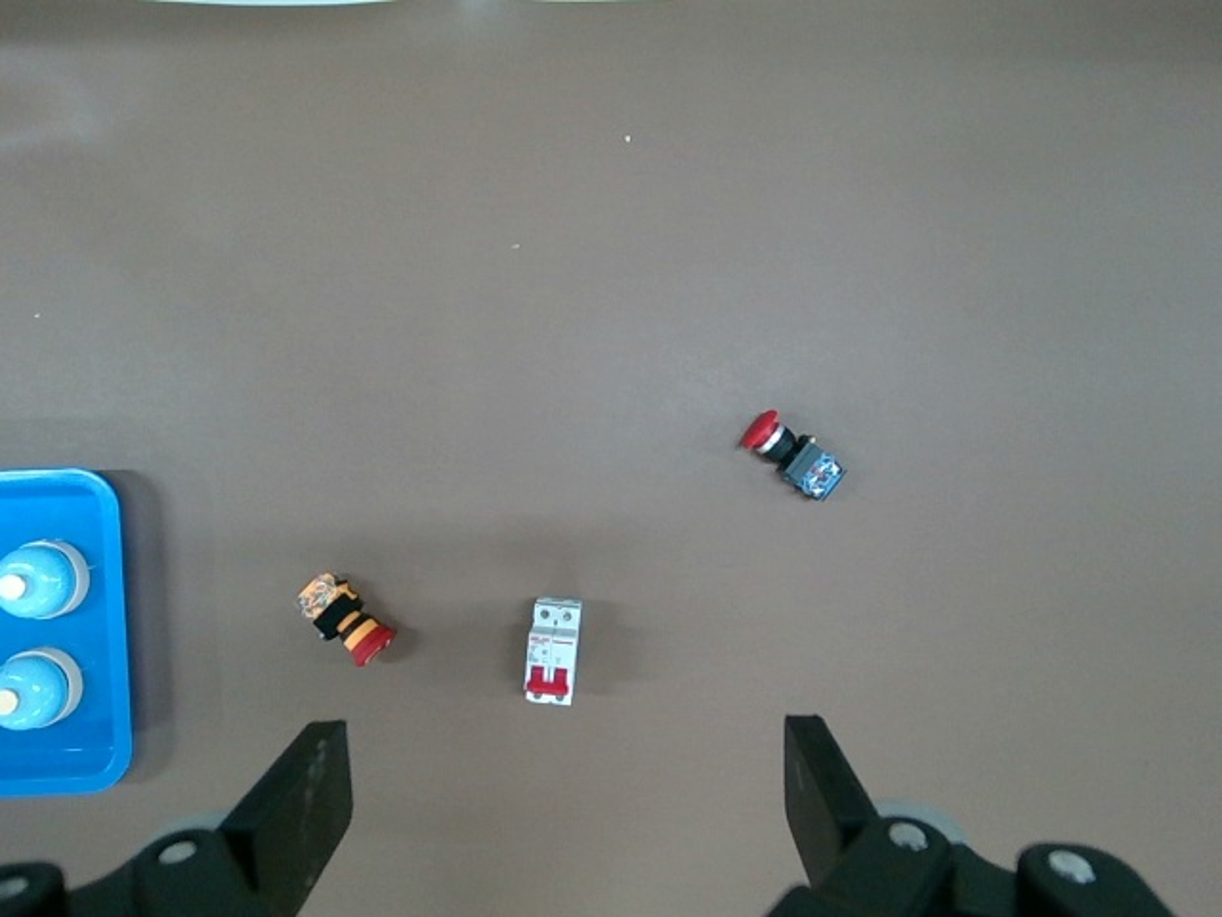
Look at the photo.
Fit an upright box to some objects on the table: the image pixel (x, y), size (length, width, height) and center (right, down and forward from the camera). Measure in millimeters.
1. white circuit breaker: [552, 646]; [76, 38, 67]; [-44, 148, 582] mm
2. orange and black connector: [329, 602]; [77, 39, 33]; [-214, 129, 601] mm

